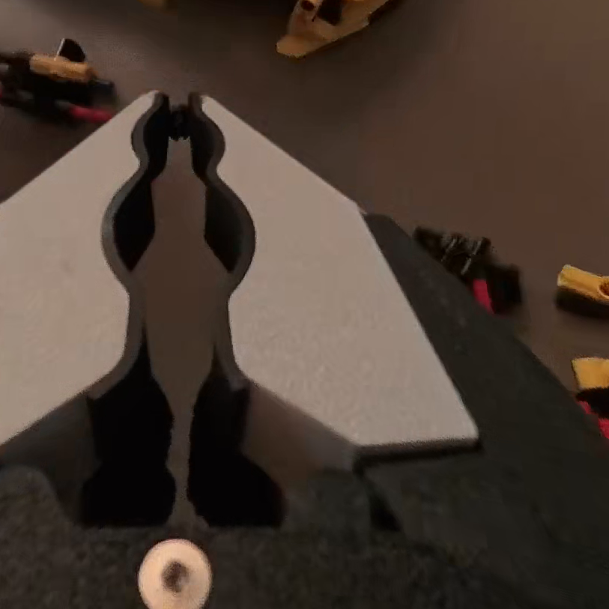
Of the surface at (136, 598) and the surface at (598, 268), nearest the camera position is the surface at (136, 598).
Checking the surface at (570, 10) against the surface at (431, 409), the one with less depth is the surface at (431, 409).
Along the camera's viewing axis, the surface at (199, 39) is 0.230 m out.
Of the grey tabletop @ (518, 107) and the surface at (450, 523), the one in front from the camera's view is the surface at (450, 523).
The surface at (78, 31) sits 0.229 m from the camera.
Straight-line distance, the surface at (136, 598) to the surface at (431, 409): 0.037 m.
